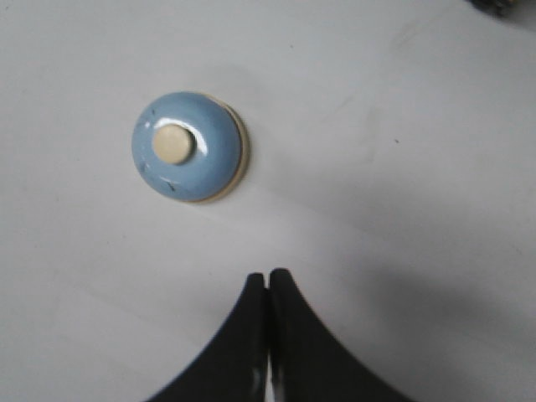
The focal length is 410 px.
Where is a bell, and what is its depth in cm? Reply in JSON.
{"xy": [186, 146], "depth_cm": 20.4}
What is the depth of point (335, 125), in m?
0.240
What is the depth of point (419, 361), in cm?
23.8
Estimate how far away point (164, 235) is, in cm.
24.8
